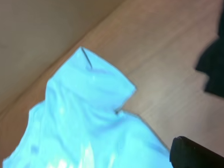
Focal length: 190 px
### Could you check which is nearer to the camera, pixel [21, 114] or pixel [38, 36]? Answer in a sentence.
Comparing how far pixel [21, 114] and pixel [38, 36] are from the camera, the nearer is pixel [38, 36].

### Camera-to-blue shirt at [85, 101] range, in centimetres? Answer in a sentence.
The image puts the blue shirt at [85, 101] at a depth of 51 cm.

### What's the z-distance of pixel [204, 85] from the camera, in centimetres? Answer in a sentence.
The image puts pixel [204, 85] at a depth of 42 cm.

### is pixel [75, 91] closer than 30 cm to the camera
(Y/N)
N

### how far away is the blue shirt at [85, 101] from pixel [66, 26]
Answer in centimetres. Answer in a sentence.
Measured in 3D, the distance from pixel [66, 26] to the blue shirt at [85, 101] is 20 cm.

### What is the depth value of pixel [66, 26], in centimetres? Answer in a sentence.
From the viewpoint of this photo, pixel [66, 26] is 46 cm away.

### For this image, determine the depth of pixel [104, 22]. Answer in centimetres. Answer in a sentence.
Pixel [104, 22] sits 52 cm from the camera.

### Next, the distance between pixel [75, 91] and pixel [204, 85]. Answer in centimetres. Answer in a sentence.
A straight line from pixel [75, 91] to pixel [204, 85] would be 31 cm long.

